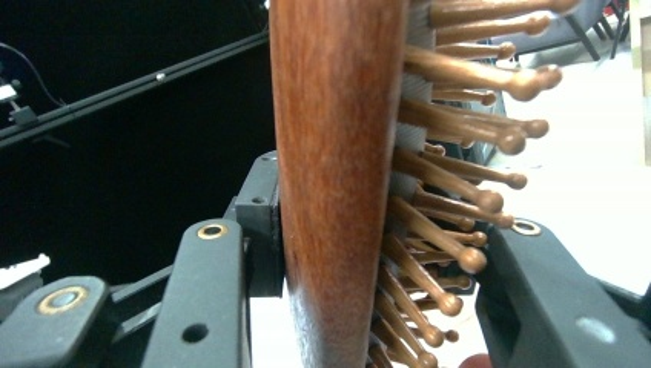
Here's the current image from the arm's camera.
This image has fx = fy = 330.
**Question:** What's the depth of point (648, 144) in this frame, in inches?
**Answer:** 49.4

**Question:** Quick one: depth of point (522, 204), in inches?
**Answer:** 15.1

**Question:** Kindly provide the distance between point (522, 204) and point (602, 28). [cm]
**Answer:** 356.9

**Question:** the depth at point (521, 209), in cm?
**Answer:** 37.5

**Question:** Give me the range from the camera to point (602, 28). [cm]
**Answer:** 286.4

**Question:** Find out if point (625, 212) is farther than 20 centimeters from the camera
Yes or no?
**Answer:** Yes

